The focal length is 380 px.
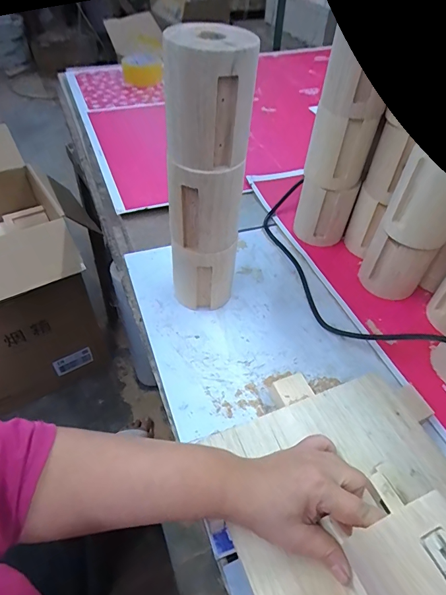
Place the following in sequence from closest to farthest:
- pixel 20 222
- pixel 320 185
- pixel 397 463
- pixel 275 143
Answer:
pixel 397 463
pixel 320 185
pixel 275 143
pixel 20 222

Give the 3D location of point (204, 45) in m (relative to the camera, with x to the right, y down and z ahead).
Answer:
(-0.014, -0.195, 0.296)

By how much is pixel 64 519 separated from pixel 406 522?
0.739 feet

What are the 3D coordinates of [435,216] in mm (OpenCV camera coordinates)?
(241, -92, 435)

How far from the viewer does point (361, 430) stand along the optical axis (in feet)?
1.230

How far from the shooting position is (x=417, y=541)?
236 millimetres

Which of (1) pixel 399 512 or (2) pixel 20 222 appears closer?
(1) pixel 399 512

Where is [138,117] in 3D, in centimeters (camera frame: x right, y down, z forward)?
(-24.0, -51.3, 109.2)

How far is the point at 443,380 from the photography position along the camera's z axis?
0.455 metres

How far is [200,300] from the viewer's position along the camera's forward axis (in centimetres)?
49.7

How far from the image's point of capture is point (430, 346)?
48.5 centimetres

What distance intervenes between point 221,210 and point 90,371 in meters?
0.942

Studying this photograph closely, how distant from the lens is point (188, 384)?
1.417 ft

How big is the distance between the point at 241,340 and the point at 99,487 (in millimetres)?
249

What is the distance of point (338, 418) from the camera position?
38.3cm

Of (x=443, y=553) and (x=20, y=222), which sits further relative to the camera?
(x=20, y=222)

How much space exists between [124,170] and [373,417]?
43.79 inches

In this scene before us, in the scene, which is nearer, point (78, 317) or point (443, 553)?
point (443, 553)

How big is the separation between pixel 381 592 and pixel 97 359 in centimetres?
106.2

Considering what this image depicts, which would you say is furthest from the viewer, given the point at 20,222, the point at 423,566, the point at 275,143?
the point at 20,222

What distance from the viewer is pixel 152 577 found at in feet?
2.749

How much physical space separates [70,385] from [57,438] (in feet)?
3.209

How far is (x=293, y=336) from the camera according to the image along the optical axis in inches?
19.19
